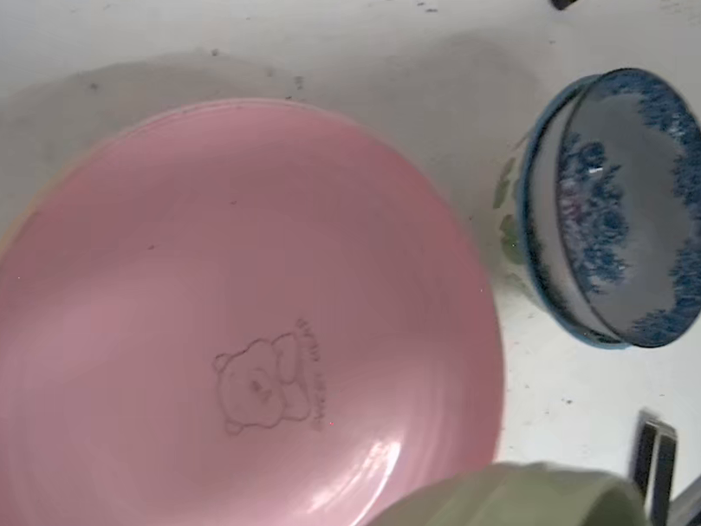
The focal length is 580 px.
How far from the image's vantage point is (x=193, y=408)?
0.217 m

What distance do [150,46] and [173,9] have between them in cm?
1.8

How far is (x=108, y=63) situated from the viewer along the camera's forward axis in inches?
9.11

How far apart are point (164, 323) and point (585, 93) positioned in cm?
19.4

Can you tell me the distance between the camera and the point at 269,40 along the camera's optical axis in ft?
0.865

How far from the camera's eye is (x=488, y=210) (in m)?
0.318

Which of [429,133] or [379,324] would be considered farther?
[429,133]

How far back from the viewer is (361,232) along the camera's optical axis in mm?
249

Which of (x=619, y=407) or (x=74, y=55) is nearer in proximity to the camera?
(x=74, y=55)

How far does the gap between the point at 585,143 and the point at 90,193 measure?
0.237m

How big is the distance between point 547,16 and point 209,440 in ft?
0.941

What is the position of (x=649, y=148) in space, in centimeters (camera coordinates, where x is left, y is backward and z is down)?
(-15.2, -30.4, -5.4)

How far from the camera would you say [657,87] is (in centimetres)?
28.0

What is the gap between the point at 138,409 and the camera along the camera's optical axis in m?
0.207

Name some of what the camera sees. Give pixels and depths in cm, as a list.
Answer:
- blue-patterned bowl (626, 210): 31.9 cm
- leaf-print bowl (509, 201): 26.8 cm
- pink plate (230, 391): 22.4 cm

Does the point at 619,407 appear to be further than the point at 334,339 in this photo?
Yes

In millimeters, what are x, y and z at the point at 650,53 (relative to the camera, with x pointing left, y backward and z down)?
(-194, -389, -126)

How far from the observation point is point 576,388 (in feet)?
1.121
